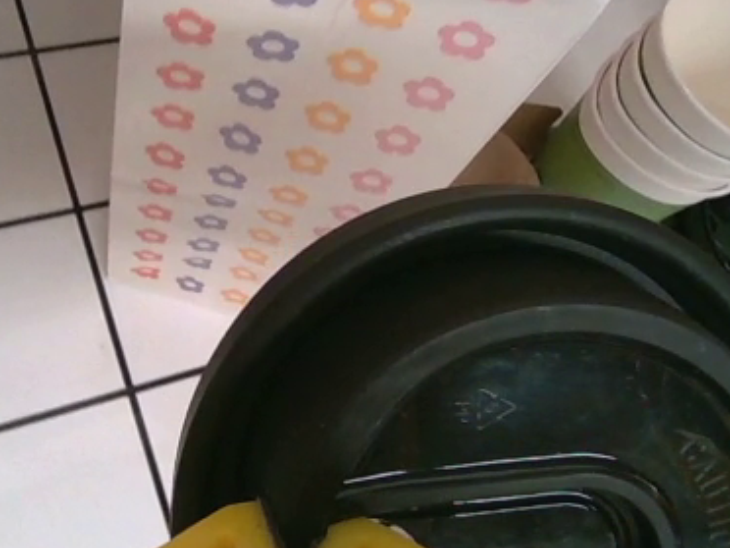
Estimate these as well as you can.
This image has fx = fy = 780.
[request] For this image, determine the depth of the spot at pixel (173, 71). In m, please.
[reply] roughly 0.224 metres
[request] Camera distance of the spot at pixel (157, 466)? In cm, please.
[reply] roughly 36.0 centimetres
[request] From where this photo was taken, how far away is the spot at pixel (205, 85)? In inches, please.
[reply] roughly 9.0 inches
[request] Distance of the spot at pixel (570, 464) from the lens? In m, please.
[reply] roughly 0.098 metres
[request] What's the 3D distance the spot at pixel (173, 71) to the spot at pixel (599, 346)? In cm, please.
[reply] roughly 16.8 centimetres
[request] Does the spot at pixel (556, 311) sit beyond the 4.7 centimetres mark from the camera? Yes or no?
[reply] yes
